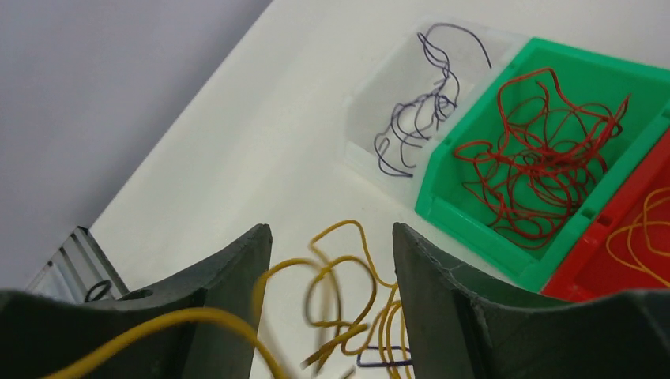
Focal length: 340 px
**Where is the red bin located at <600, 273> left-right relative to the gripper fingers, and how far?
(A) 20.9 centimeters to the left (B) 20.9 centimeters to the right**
(B) 20.9 centimeters to the right

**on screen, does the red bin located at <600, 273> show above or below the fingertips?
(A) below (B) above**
(A) below

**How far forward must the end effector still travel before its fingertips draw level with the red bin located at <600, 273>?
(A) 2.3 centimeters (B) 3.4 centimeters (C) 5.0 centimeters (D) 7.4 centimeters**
(B) 3.4 centimeters

